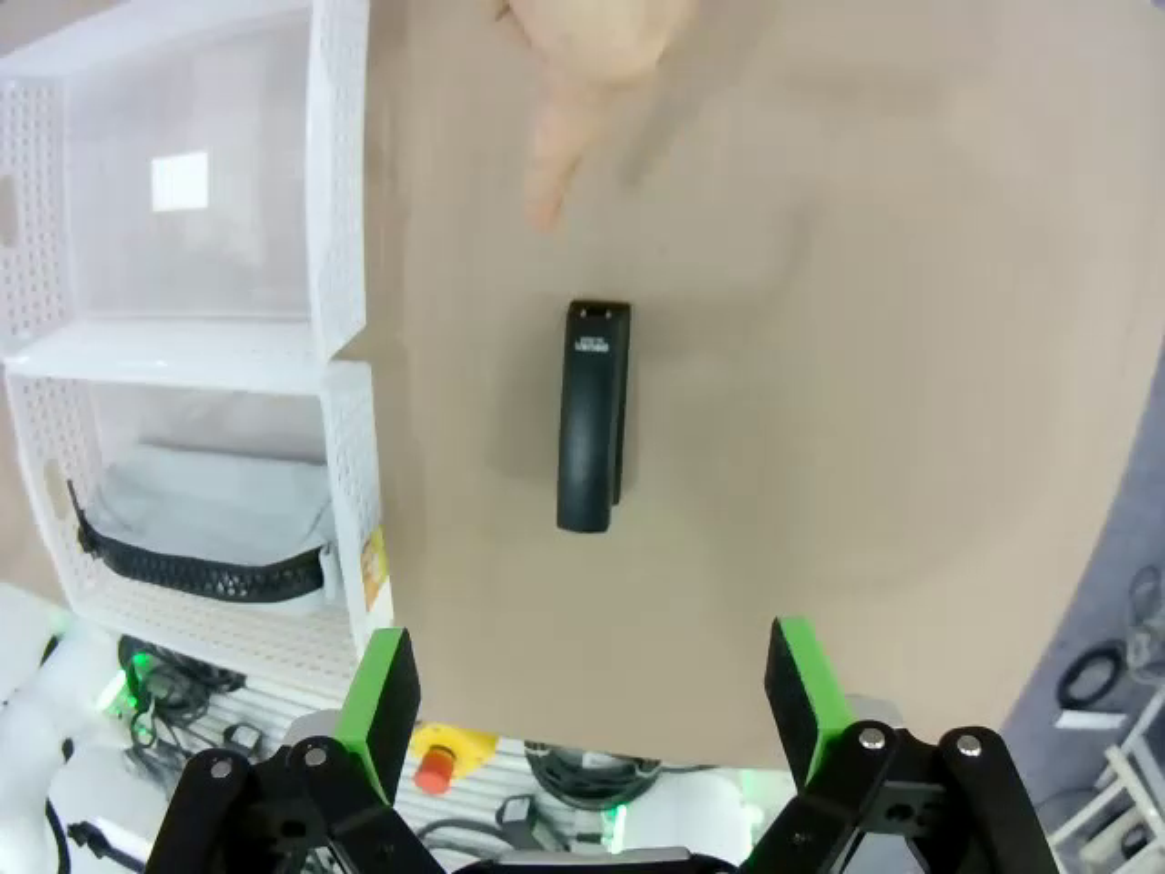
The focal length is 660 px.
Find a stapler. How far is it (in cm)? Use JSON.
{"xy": [594, 414], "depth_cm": 32.5}
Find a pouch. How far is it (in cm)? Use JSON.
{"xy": [201, 528], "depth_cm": 38.1}
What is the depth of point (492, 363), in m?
0.368
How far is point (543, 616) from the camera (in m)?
0.436
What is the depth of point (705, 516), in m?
0.390
